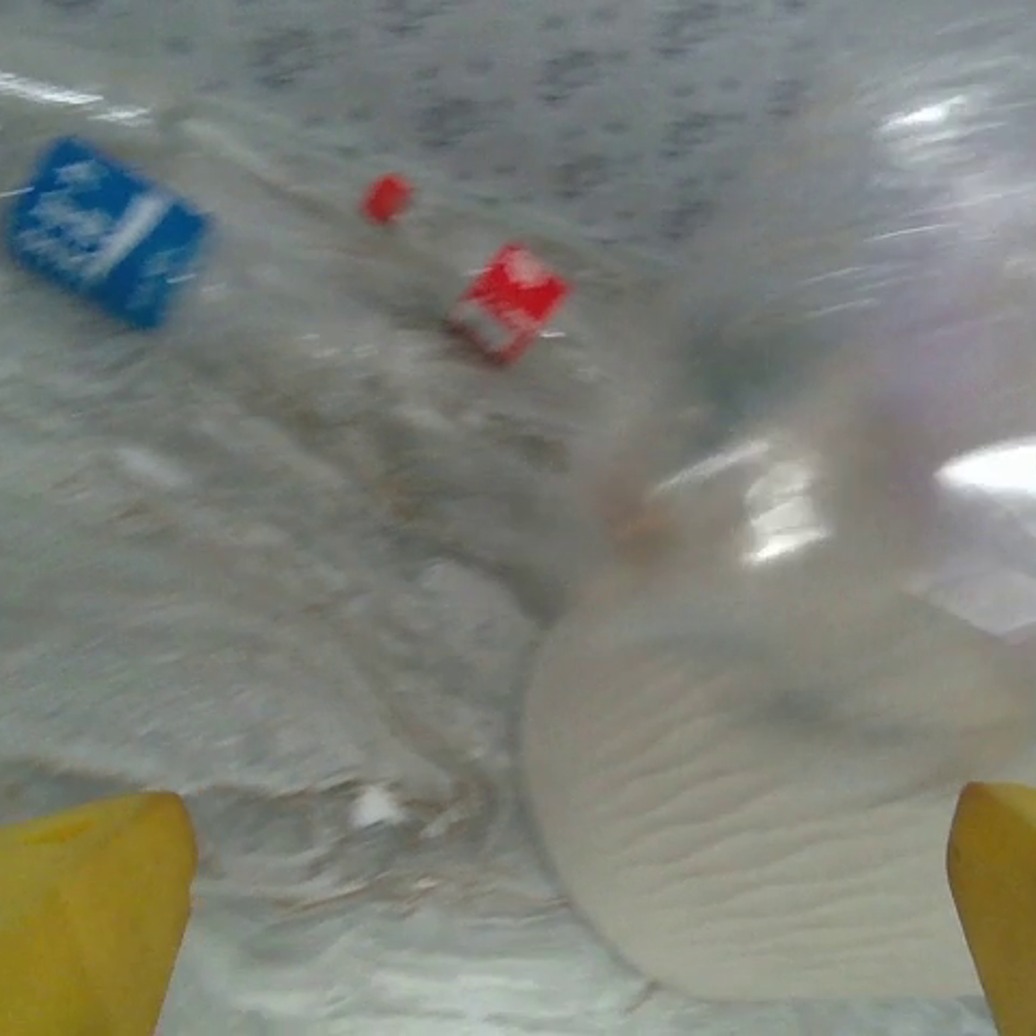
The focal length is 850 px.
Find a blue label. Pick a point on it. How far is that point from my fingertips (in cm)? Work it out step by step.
Where the fingertips would meet: pixel (566, 837), depth: about 9.3 cm
Blue label: pixel (96, 227), depth: about 35.7 cm
Forward = object depth - fingertip depth = 35.7 - 9.3 = 26.4 cm
Right of the fingertips: about -19.6 cm
Down from the fingertips: about -15.9 cm
Distance = sqrt(forward^2 + right^2 + down^2) = sqrt(26.4^2 + (-19.6)^2 + (-15.9)^2) = 36.5 cm
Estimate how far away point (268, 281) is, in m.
0.468
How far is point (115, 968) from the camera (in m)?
0.079
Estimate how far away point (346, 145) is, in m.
0.580
